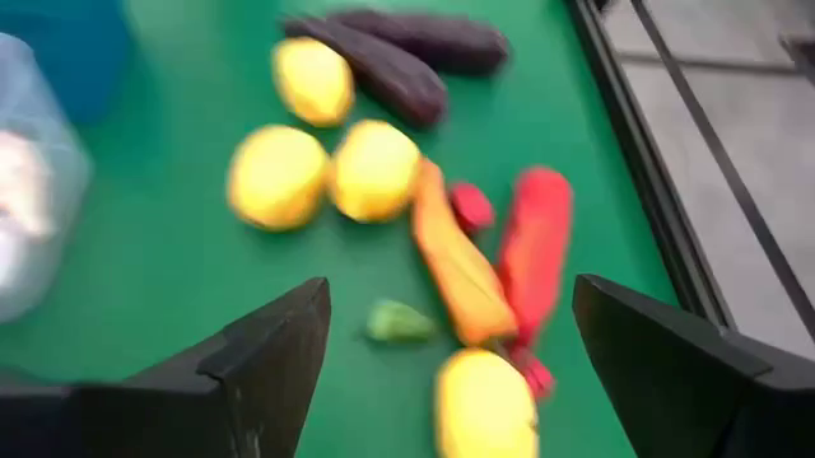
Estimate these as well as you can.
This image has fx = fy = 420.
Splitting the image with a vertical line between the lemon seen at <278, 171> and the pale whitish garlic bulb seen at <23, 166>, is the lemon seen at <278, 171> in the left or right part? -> right
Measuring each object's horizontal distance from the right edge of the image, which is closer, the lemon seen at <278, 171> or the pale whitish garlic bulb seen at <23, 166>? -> the lemon
